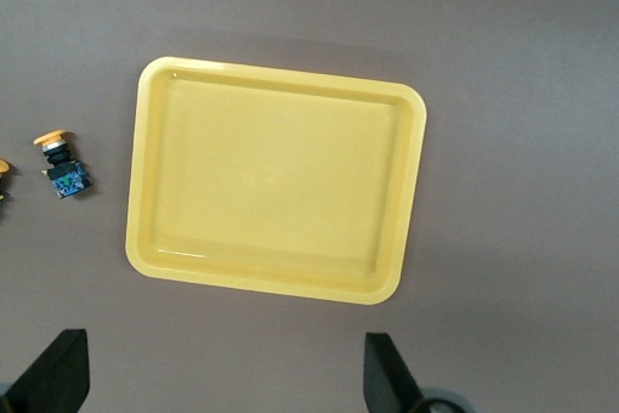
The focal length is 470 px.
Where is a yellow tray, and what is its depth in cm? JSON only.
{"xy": [277, 179], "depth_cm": 57.6}
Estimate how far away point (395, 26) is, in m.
0.55
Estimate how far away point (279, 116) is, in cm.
56.6
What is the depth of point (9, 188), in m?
0.60
